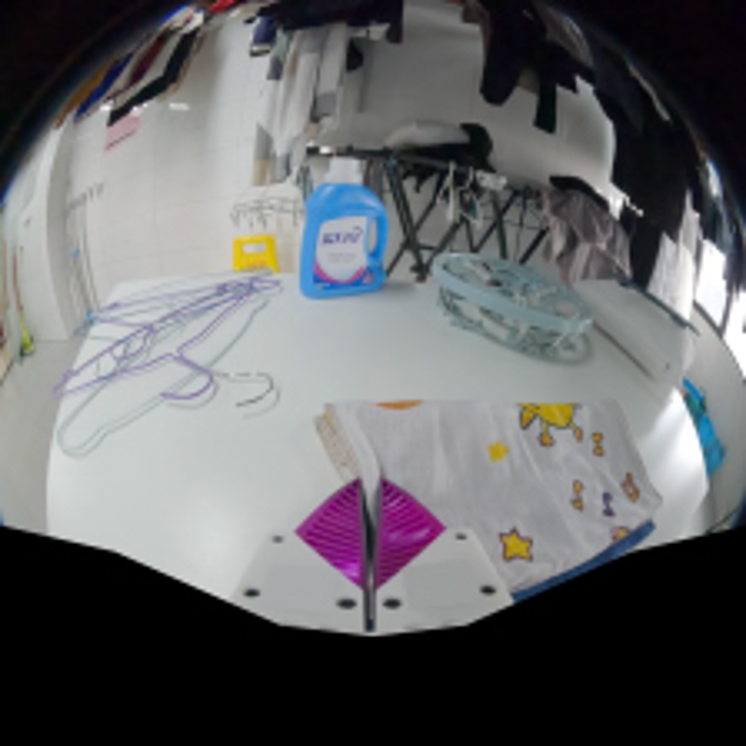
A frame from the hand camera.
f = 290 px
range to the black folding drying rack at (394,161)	811 millimeters.
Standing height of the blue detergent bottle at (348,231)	210 millimeters.
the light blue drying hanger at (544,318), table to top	75 millimeters.
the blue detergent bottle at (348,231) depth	407 millimeters.
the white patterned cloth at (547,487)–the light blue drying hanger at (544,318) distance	239 millimeters.
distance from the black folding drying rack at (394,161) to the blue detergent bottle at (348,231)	662 millimeters.
